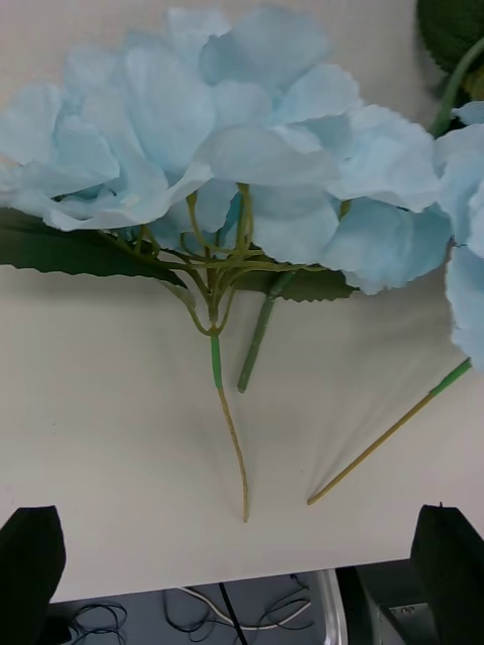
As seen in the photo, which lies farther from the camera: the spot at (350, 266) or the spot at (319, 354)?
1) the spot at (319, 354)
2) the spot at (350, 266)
1
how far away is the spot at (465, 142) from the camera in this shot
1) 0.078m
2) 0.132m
2
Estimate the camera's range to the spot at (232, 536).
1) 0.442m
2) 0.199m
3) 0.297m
3
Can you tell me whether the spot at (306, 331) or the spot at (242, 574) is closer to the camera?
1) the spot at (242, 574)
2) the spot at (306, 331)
2
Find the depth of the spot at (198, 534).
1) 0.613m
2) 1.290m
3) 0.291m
3
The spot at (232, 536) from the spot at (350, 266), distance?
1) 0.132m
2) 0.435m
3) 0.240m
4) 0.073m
3
